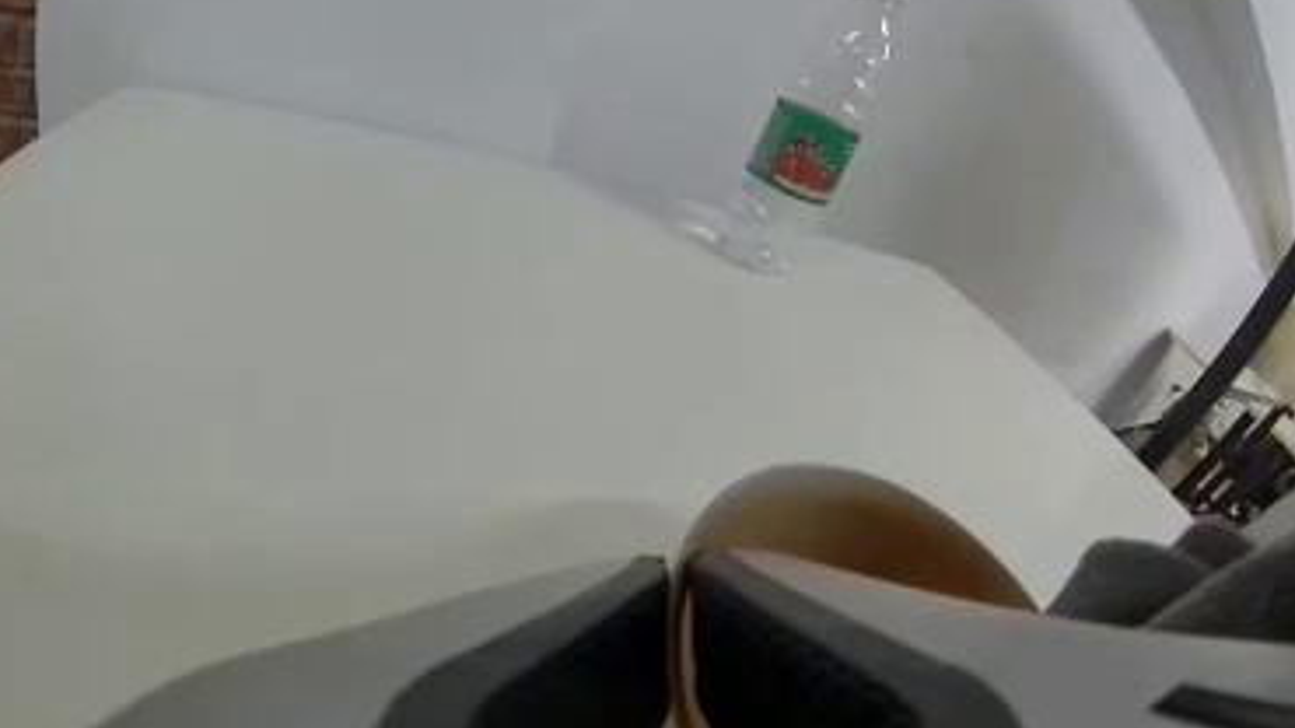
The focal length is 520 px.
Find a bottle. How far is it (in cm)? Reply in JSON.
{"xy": [813, 134], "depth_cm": 32.6}
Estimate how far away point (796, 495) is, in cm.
14.0
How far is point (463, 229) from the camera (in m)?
0.28
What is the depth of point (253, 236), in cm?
19.9
